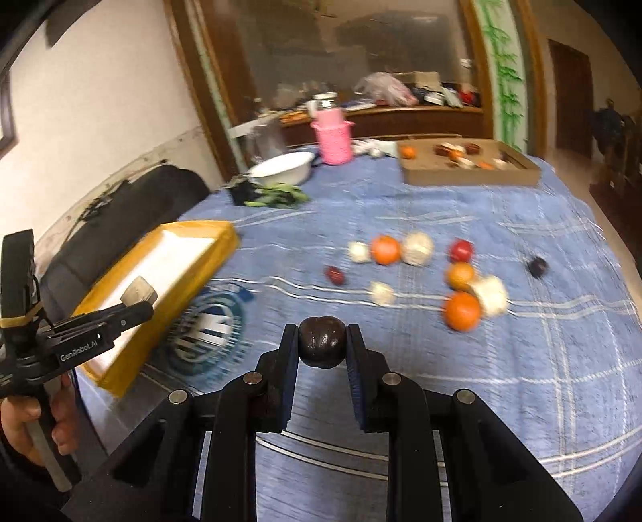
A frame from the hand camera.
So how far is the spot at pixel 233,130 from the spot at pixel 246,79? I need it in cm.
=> 37.5 cm
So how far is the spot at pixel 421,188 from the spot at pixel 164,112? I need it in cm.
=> 164.5 cm
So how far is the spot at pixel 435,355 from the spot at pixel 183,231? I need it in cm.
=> 47.1 cm
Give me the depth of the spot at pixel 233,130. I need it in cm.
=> 108.8 cm
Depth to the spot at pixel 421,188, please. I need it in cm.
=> 37.5 cm
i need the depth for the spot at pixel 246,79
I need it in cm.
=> 107.8 cm
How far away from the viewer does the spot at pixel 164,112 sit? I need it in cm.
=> 112.6 cm
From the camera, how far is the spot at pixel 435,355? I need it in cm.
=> 17.8 cm
